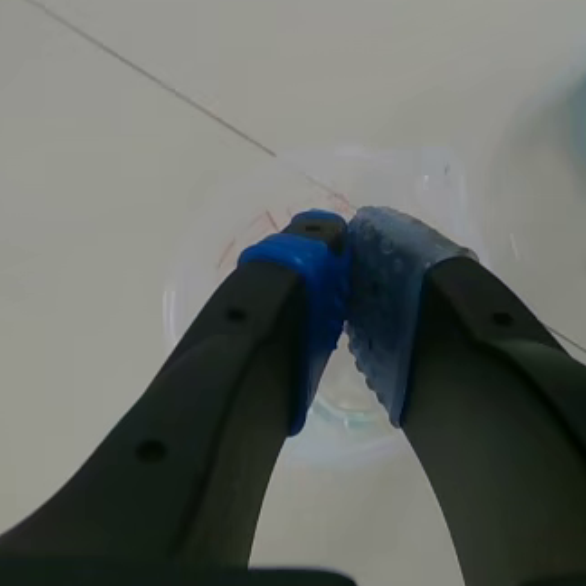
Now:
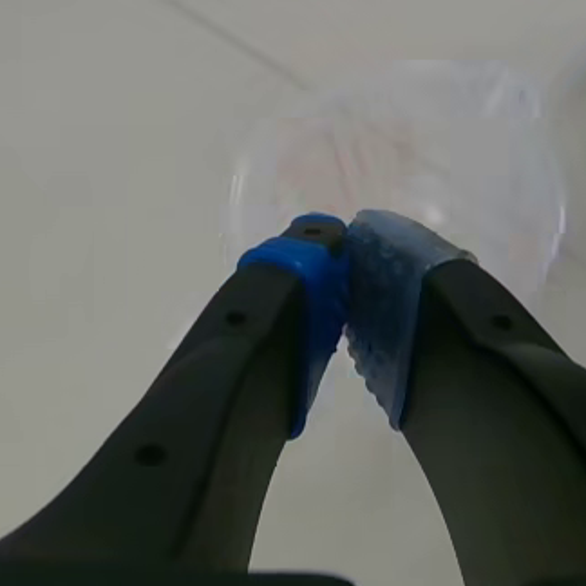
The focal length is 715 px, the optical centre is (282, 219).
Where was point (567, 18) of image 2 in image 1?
[514, 63]
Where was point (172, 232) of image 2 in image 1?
[130, 302]
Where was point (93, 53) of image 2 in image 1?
[47, 117]
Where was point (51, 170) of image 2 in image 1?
[10, 242]
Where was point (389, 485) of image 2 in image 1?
[349, 557]
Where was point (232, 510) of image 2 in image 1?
on the gripper
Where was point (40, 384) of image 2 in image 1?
[5, 464]
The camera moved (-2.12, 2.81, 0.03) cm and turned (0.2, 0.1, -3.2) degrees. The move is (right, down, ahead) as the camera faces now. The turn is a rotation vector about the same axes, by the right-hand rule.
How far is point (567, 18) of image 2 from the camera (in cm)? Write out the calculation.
Same point in image 1: (514, 63)
Lens distortion: small
Without the rotation = (514, 63) rotated by (-0.2, -0.1, 3.2) degrees = (521, 79)
Parallax in y = 79 − 18 = 61 px
Pixels from centre = 79 − 219 = -140 px
Depth = (focal length × move down − pixels from centre × move ahead) ÷ parallax = (715 × 2.81 − (-140) × 0.03) ÷ 61 = (2009.15 − (-4.2)) ÷ 61 = 2013.35 ÷ 61 = 33.0 cm
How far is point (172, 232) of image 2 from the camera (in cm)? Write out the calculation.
Same point in image 1: (130, 302)
Lens distortion: small
Without the rotation = (130, 302) rotated by (-0.2, -0.1, 3.2) degrees = (124, 296)
Parallax in y = 296 − 232 = 64 px
Pixels from centre = 296 − 219 = 77 px
Depth = (focal length × move down − pixels from centre × move ahead) ÷ parallax = (715 × 2.81 − 77 × 0.03) ÷ 64 = (2009.15 − 2.31) ÷ 64 = 2006.84 ÷ 64 = 31.4 cm
